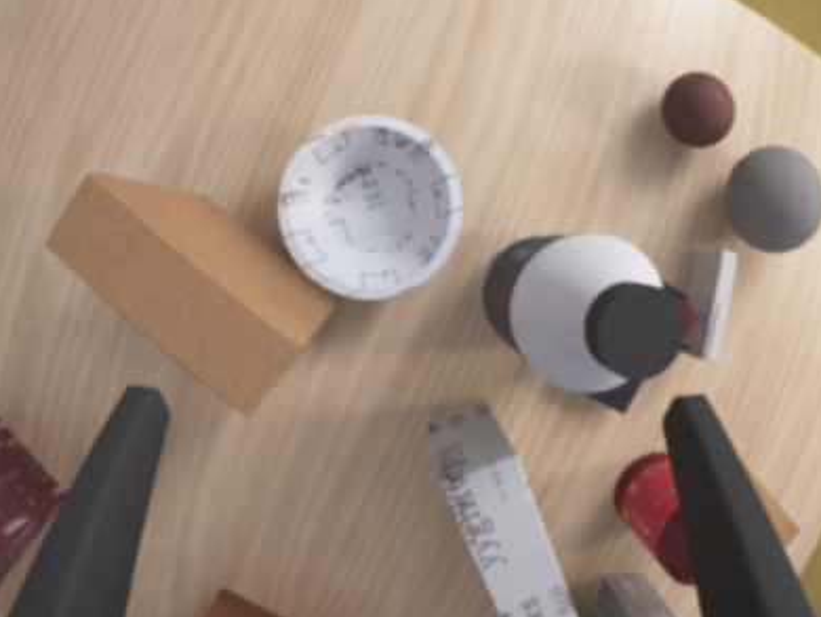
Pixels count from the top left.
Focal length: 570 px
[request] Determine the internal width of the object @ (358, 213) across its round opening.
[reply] 0.076 meters.
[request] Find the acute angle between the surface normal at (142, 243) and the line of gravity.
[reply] 0°.
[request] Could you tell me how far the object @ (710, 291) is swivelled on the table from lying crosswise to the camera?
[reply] 79°.
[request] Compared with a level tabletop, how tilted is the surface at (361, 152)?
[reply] 59°.
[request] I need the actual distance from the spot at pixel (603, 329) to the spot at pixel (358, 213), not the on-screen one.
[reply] 0.161 meters.
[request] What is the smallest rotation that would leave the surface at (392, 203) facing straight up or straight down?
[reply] 0°.
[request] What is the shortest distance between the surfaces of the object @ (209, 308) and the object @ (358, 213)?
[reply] 0.004 meters.
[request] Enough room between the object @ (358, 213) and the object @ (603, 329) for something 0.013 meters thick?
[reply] Yes.
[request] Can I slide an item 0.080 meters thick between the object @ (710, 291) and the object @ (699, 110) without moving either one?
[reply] No.
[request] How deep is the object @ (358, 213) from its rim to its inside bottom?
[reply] 0.029 meters.
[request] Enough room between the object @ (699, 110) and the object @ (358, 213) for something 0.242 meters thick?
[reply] No.
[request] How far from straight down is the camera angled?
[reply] 7°.
